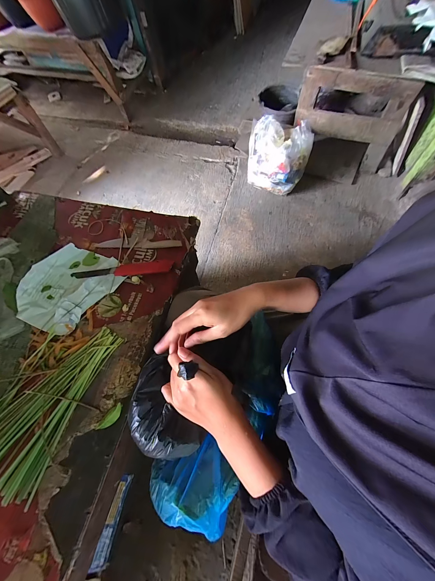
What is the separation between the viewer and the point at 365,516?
16.5 cm

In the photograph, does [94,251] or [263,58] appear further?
[263,58]

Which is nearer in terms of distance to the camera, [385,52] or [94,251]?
[94,251]

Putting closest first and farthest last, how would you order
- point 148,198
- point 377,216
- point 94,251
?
point 94,251, point 377,216, point 148,198

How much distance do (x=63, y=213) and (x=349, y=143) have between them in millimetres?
1589

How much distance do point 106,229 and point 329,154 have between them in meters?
1.434

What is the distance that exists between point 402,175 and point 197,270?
1247mm

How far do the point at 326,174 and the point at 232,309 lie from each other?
1482mm

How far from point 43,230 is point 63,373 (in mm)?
405

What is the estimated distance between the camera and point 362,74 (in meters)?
1.076

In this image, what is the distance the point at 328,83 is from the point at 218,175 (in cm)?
72.3

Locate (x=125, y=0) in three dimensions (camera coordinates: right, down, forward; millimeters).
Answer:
(-596, -1861, 1549)

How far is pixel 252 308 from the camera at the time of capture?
1.140 feet

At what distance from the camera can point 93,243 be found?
600mm

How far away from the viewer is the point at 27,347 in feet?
1.595

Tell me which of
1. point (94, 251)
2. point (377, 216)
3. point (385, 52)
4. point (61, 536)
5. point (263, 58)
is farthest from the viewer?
point (263, 58)

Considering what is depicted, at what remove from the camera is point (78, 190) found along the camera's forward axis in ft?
5.205

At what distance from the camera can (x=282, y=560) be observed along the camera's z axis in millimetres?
260

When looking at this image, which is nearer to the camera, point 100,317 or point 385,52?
point 100,317

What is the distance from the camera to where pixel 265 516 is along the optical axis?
0.876 feet

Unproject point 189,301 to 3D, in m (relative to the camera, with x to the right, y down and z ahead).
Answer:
(-0.064, 0.025, 0.521)

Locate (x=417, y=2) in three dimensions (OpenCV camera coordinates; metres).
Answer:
(0.754, -1.083, 0.911)

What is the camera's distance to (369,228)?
130.6cm
